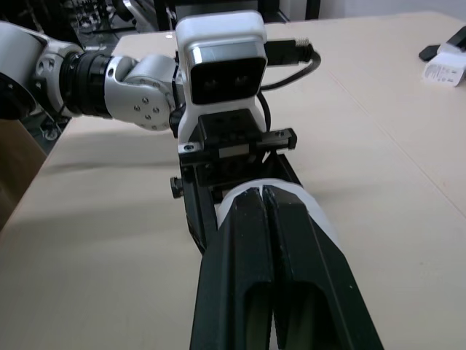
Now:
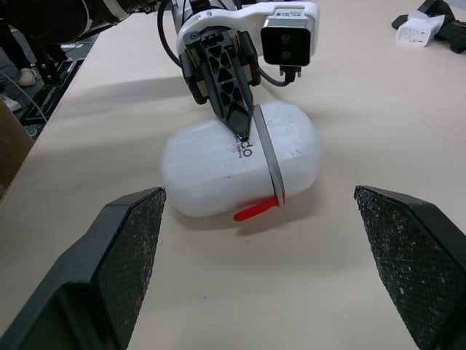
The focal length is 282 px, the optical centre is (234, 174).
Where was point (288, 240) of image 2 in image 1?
out of view
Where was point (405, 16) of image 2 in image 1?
[436, 47]
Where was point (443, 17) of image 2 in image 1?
out of view
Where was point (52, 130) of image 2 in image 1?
[35, 187]
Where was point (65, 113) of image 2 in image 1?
[52, 165]
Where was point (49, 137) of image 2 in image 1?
[31, 198]
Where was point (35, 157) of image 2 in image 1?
[10, 228]
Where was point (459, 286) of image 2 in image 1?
on the gripper
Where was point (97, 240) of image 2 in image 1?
on the gripper
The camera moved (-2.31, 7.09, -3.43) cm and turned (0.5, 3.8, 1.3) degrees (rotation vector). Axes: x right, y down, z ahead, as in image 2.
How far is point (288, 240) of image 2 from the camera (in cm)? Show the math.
Same point in image 1: out of view, so can't triangulate
Estimated depth ≈ 18.2 cm
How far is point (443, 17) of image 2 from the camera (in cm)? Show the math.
Same point in image 1: out of view, so can't triangulate
Estimated depth ≈ 38.5 cm
